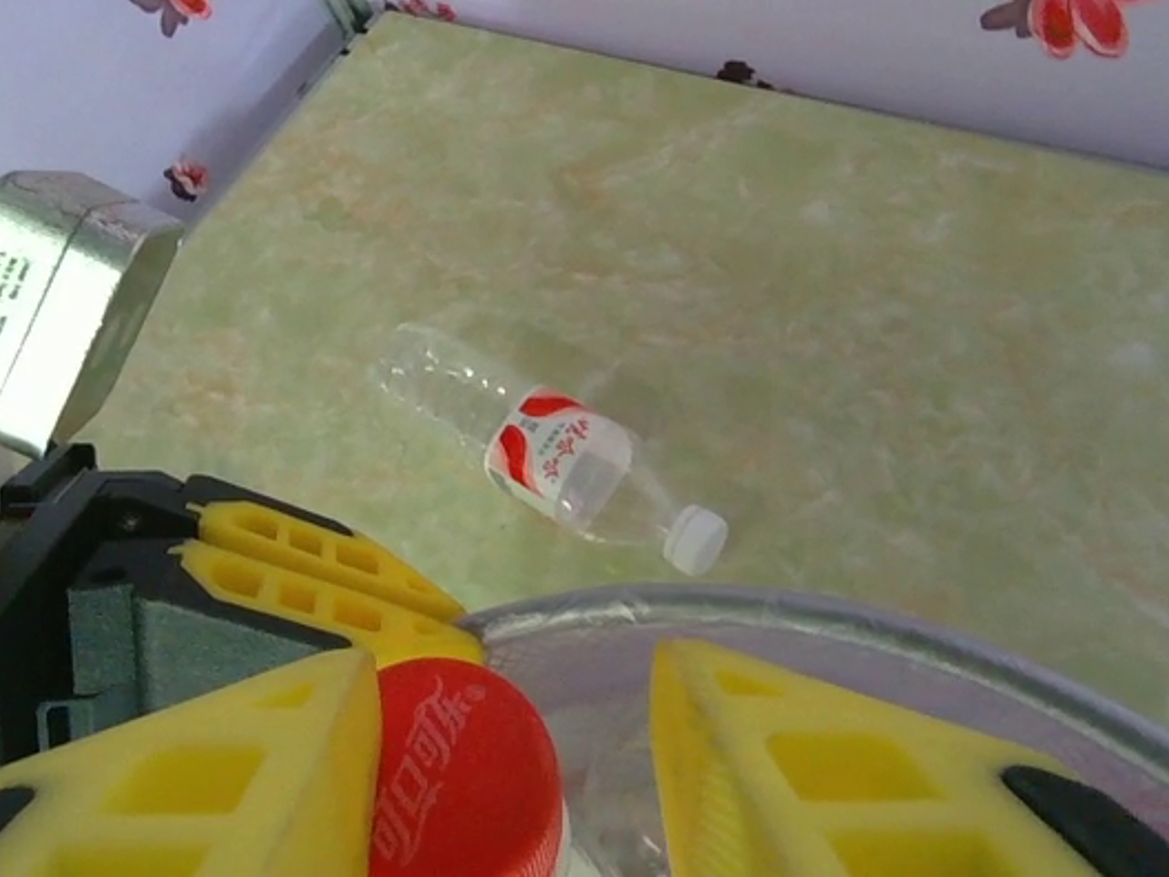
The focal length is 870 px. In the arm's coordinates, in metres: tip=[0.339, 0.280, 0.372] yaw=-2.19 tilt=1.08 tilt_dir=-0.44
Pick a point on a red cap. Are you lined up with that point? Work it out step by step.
Red cap: at (450, 778)
Spot straight below the gripper: (547, 709)
Gap right in the image ≈ -0.009 m
Gap up in the image ≈ -0.008 m
Image right, in the arm's axes = (cos(yaw), sin(yaw)) = (cos(-2.19), sin(-2.19)) = (-0.580, -0.814)
Image up, in the arm's axes = (-sin(yaw), cos(yaw)) = (0.814, -0.580)
Move = gap right × image right + gap up × image up = -0.009 × (-0.580, -0.814) + (-0.008) × (0.814, -0.580) = (-0.001, 0.012) m
Goal = tip + move = (0.339, 0.280) + (-0.001, 0.012) = (0.338, 0.292) m
Length of the move = √((-0.001)² + 0.012²) = 0.012 m
Lined up (within 0.02 m)? 0.012 < 0.02, so yes
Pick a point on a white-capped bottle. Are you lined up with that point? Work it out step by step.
White-capped bottle: at (547, 457)
Spot straight below the gripper: (547, 709)
Gap right in the image ≈ -0.075 m
Gap up in the image ≈ 0.184 m
Image right, in the arm's axes = (cos(yaw), sin(yaw)) = (cos(-2.19), sin(-2.19)) = (-0.580, -0.814)
Image up, in the arm's axes = (-sin(yaw), cos(yaw)) = (0.814, -0.580)
Move = gap right × image right + gap up × image up = -0.075 × (-0.580, -0.814) + 0.184 × (0.814, -0.580) = (0.193, -0.046) m
Goal = tip + move = (0.339, 0.280) + (0.193, -0.046) = (0.532, 0.234) m
Length of the move = √(0.193² + (-0.046)²) = 0.198 m
Lined up (within 0.02 m)? 0.198 ≥ 0.02, so no
